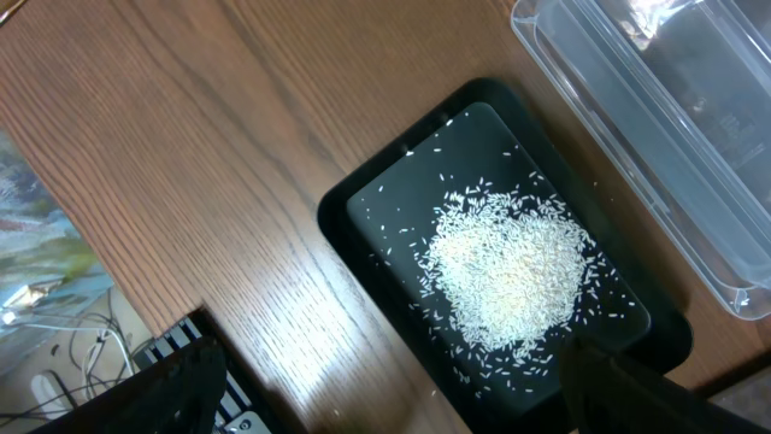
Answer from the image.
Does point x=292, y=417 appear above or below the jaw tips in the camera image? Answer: Below.
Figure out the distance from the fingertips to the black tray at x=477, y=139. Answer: 27.9 centimetres.
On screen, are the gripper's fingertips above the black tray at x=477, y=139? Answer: No.
